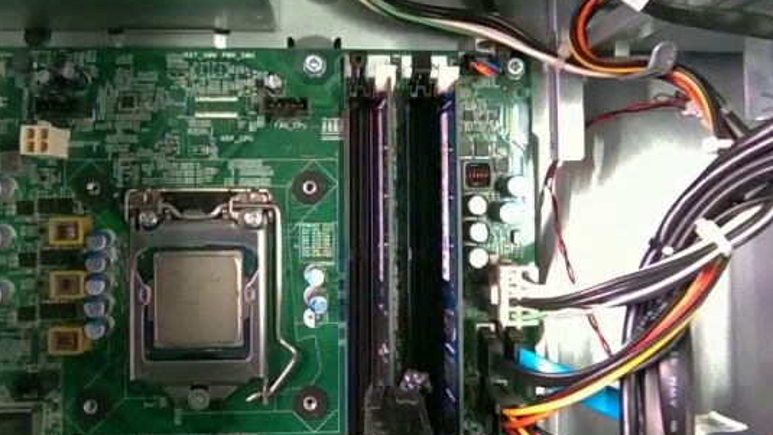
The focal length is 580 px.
narrower than 0.018 metres, the square silver processor at <198, 285>? -> no
What's the z-distance of the square silver processor at <198, 285> from the camera in m? Round it. Tell me briefly. -> Somewhere near 0.19 metres.
